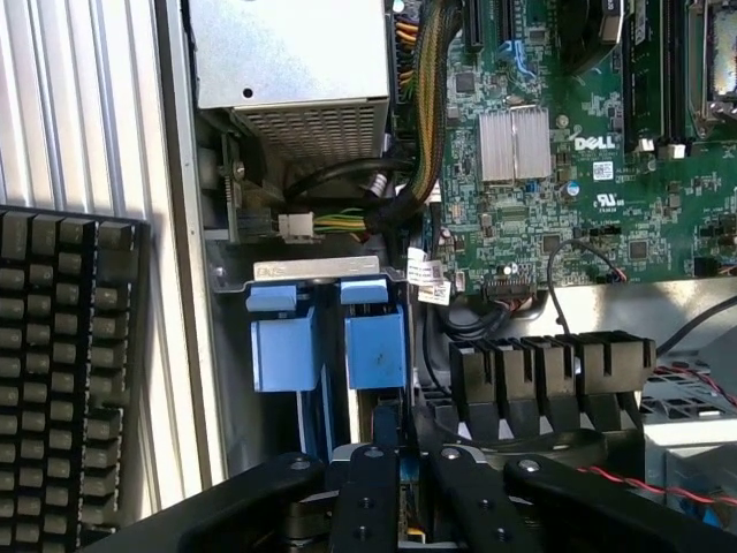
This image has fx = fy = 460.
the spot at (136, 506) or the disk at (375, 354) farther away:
The spot at (136, 506).
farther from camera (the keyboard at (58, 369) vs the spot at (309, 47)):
The keyboard at (58, 369).
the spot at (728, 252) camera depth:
299 mm.
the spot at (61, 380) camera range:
289 mm.
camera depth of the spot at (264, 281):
162 mm.
